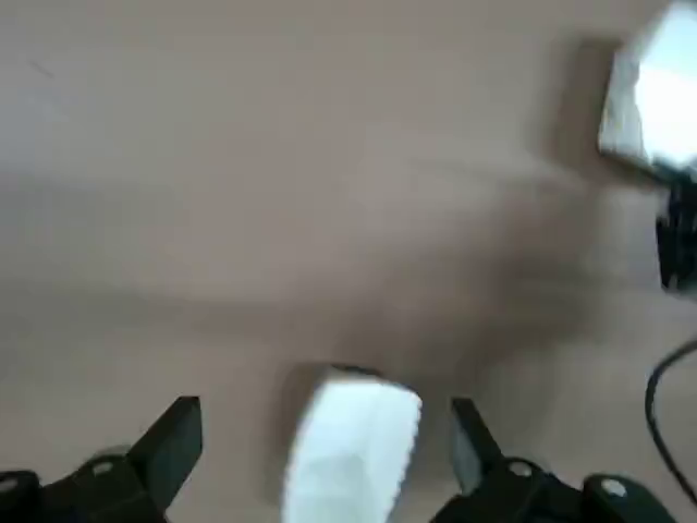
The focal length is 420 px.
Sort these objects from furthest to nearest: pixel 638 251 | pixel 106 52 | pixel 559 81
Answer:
pixel 638 251, pixel 559 81, pixel 106 52

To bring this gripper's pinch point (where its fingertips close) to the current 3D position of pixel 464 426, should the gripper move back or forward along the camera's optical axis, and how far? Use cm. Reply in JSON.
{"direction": "back", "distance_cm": 3.7}

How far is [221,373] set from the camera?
321 mm

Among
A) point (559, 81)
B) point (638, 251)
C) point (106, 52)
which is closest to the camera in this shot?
point (106, 52)

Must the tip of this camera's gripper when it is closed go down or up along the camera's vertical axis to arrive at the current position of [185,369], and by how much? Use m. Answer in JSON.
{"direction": "down", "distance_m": 0.026}

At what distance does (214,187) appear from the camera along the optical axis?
0.30 metres

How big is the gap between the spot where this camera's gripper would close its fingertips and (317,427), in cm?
16.5

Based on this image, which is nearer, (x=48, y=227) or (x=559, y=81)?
(x=48, y=227)

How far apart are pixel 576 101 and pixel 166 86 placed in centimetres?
31.0

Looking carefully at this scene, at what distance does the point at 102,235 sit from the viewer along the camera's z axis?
0.964ft

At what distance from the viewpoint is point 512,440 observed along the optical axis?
0.37 m

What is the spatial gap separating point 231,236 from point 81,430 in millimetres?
183

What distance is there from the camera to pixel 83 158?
0.28m

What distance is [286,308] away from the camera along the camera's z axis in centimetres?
32.2

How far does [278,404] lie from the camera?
332mm

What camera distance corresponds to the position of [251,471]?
1.103ft

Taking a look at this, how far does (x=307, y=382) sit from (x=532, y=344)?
0.19m

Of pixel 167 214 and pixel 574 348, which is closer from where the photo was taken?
pixel 167 214

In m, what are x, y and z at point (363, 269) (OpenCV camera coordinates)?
(0.010, 0.002, 0.327)

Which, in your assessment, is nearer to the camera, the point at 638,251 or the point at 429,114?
the point at 429,114

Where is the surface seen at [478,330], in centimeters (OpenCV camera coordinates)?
(10.6, 5.2, 34.9)

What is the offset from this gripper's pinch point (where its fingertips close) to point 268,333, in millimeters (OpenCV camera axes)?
(-54, 0, 166)

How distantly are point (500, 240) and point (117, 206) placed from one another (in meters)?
0.29

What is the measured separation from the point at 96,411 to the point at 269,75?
0.28m

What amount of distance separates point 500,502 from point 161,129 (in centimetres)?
29.8

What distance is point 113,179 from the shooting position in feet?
0.95

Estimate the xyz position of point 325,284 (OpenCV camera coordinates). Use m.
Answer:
(-0.019, 0.013, 0.324)
